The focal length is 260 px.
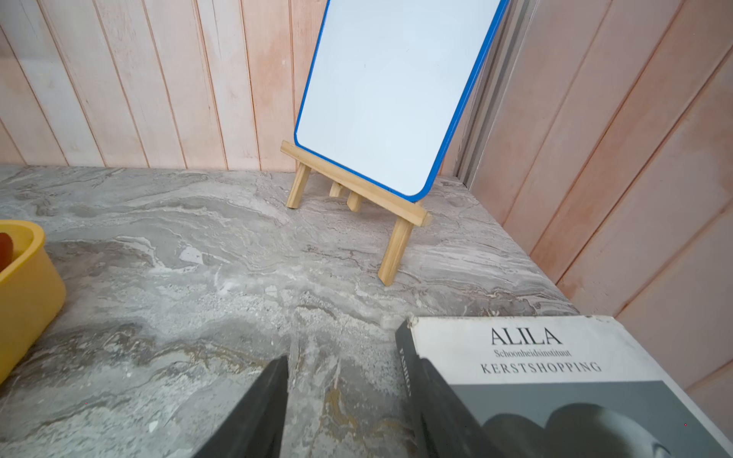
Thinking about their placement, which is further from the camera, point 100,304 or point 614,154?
point 614,154

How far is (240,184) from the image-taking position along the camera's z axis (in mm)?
439

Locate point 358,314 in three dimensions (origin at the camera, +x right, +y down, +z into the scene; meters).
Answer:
(0.006, 0.081, 0.251)

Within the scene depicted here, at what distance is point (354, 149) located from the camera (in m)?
0.296

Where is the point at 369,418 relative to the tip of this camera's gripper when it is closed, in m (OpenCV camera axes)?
(0.012, 0.078, 0.088)

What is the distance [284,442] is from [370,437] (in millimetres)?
58

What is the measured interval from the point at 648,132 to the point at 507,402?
0.293 metres

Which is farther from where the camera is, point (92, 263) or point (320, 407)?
point (92, 263)

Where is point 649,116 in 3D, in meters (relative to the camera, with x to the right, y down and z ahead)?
(0.299, -0.102, 0.256)

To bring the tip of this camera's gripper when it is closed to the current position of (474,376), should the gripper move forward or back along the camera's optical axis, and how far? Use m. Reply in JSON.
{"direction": "forward", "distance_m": 0.078}

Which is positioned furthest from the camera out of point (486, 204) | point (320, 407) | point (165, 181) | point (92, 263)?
point (486, 204)

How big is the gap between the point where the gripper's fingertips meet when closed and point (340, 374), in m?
0.126

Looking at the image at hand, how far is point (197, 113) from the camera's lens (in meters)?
0.452

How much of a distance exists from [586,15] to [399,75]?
0.852 ft

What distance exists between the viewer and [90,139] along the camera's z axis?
45.2 centimetres

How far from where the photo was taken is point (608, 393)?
0.167 metres

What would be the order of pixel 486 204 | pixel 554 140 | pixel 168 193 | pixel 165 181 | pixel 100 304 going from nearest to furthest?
pixel 100 304 → pixel 554 140 → pixel 168 193 → pixel 165 181 → pixel 486 204

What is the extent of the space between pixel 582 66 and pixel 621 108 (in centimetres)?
7.5

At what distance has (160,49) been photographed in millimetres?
401

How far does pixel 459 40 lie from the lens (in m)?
0.226

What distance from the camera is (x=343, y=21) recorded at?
0.302m

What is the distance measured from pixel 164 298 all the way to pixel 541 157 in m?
0.498

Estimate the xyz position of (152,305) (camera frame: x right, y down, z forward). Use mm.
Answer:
(-187, 70, 241)

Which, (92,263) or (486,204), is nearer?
(92,263)

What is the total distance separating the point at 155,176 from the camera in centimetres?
43.8

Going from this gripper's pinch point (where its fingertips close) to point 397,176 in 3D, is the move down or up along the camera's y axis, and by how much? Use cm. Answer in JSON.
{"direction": "up", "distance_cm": 9.7}

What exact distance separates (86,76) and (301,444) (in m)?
0.581
